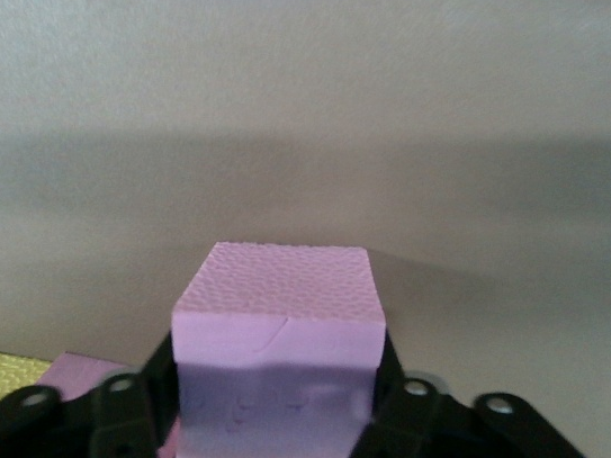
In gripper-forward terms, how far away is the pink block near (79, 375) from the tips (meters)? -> 0.010 meters.
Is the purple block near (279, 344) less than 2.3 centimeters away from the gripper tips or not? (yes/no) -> No.
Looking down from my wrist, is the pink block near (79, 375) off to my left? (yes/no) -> Yes.
